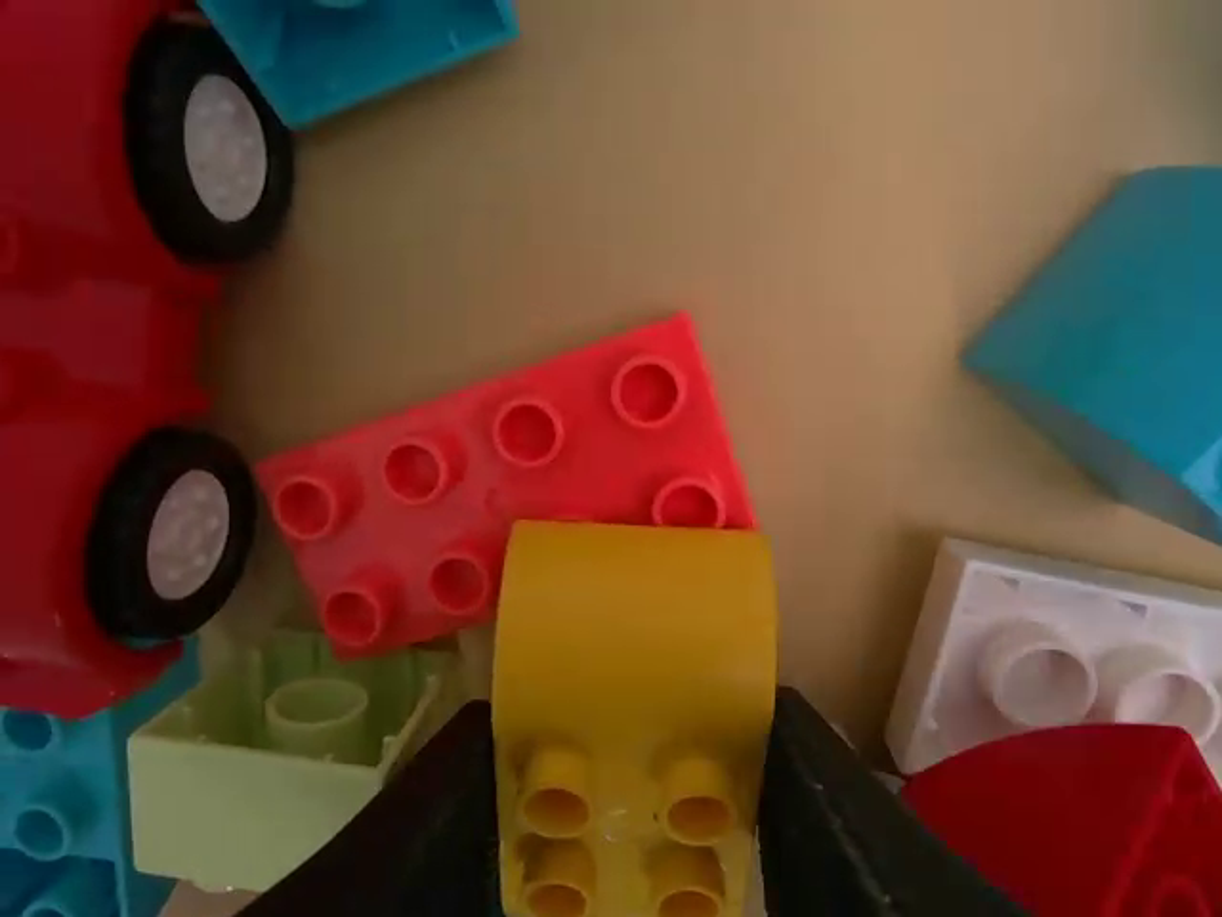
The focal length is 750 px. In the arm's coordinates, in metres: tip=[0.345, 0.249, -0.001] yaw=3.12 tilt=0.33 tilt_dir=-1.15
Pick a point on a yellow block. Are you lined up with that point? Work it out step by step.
Yellow block: pixel (636, 619)
Where the gripper would land: (631, 736)
Offset right in the image ≈ 0.002 m
Offset up in the image ≈ 0.019 m
Image right, in the arm's axes = (cos(yaw), sin(yaw)) = (cos(3.12), sin(3.12)) = (-1.000, 0.022)
Image up, in the arm's axes = (-sin(yaw), cos(yaw)) = (-0.022, -1.000)
Move = offset right * image right + offset up * image up = 0.002 * (-1.000, 0.022) + 0.019 * (-0.022, -1.000) = (-0.002, -0.019) m
Goal = tip + move = (0.345, 0.249) + (-0.002, -0.019) = (0.343, 0.230) m
Length of the move = sqrt((-0.002)^2 + (-0.019)^2) = 0.019 m
Lined up (within 0.02 m)? 0.019 < 0.02, so yes
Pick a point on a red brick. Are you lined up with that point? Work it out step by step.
Red brick: pixel (487, 480)
Where the gripper would land: (631, 736)
Offset right in the image ≈ -0.020 m
Offset up in the image ≈ 0.032 m
Image right, in the arm's axes = (cos(yaw), sin(yaw)) = (cos(3.12), sin(3.12)) = (-1.000, 0.022)
Image up, in the arm's axes = (-sin(yaw), cos(yaw)) = (-0.022, -1.000)
Move = offset right * image right + offset up * image up = -0.020 * (-1.000, 0.022) + 0.032 * (-0.022, -1.000) = (0.019, -0.032) m
Goal = tip + move = (0.345, 0.249) + (0.019, -0.032) = (0.364, 0.217) m
Length of the move = sqrt(0.019^2 + (-0.032)^2) = 0.037 m
Lined up (within 0.02 m)? 0.037 >= 0.02, so no
